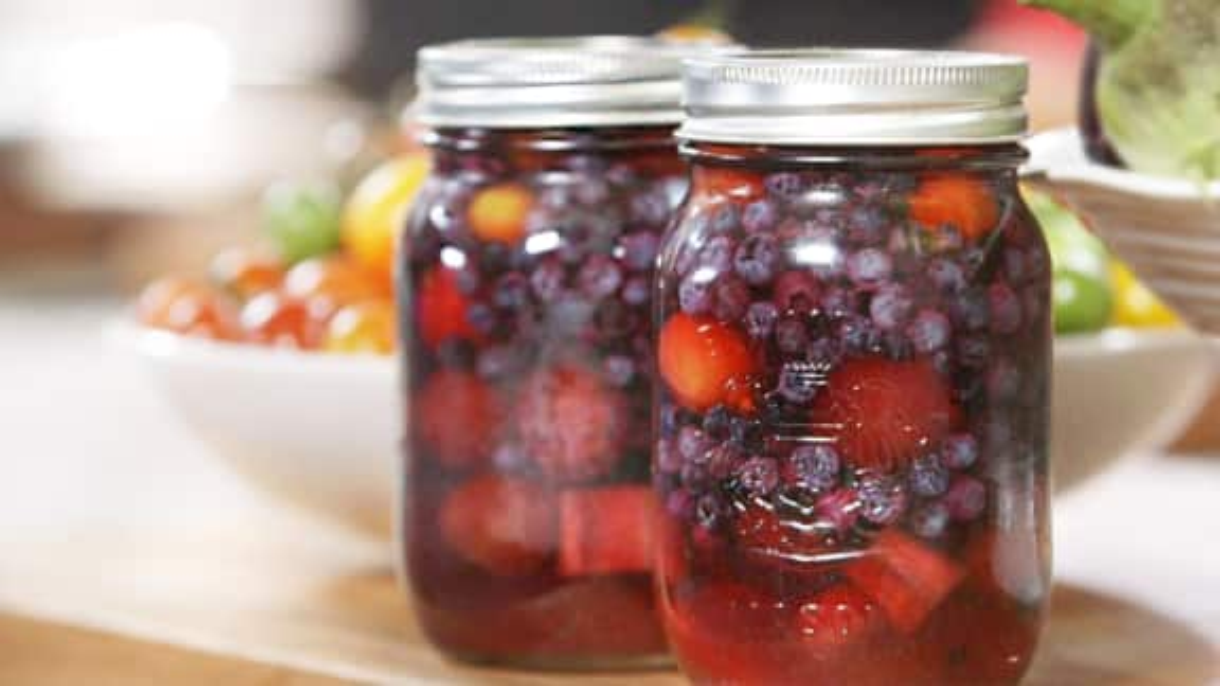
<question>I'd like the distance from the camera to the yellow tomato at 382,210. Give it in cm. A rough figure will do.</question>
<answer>Approximately 91 cm</answer>
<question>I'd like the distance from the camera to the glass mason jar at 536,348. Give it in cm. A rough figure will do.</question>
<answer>Approximately 73 cm</answer>
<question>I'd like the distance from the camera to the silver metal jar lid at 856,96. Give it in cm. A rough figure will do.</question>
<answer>Approximately 65 cm</answer>
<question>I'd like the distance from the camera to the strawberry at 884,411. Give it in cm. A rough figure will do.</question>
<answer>Approximately 66 cm</answer>
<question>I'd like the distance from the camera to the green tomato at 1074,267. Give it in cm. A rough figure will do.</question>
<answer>Approximately 84 cm</answer>
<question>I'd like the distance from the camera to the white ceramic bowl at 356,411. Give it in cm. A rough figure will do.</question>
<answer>Approximately 84 cm</answer>
